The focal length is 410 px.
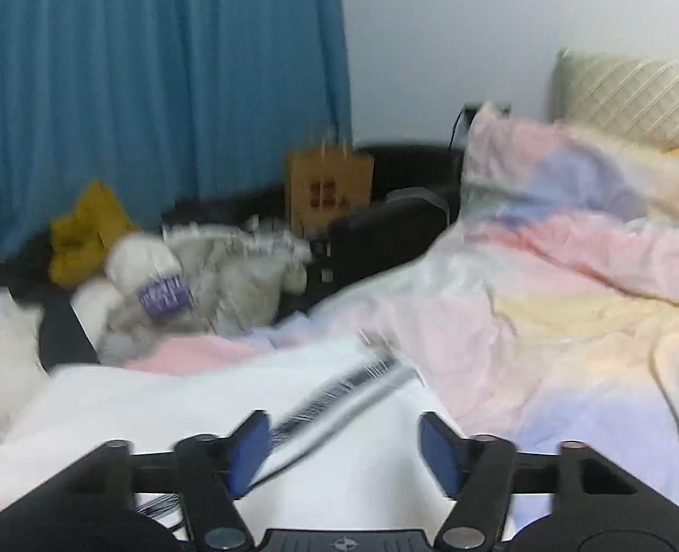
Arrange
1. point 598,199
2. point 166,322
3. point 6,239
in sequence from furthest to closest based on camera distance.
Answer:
point 6,239 > point 166,322 > point 598,199

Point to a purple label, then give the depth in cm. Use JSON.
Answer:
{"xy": [165, 294], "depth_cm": 77.1}

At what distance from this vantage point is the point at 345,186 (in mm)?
1445

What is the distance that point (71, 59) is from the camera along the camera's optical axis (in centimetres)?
91.8

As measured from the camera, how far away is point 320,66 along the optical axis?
63.70 inches

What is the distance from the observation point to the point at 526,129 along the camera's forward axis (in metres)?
0.847

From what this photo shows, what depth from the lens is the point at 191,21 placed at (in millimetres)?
1145

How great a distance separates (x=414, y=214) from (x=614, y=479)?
97.2 cm

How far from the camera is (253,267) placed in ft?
2.996

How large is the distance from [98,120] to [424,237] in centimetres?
105.0

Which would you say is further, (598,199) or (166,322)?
(166,322)

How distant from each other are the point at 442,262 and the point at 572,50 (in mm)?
959

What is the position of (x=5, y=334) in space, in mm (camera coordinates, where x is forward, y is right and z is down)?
(607, -677, 94)

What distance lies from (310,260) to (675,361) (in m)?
0.906

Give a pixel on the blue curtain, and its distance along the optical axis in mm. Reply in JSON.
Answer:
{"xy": [122, 78], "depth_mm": 1064}

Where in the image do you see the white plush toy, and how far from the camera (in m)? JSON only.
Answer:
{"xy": [144, 269], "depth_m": 0.768}

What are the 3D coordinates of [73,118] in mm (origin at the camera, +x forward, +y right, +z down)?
(982, -809, -511)

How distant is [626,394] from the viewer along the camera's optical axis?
0.277 m

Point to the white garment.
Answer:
(177, 406)

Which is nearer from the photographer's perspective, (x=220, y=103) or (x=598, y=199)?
(x=598, y=199)

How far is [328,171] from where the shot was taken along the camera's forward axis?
1.418 meters
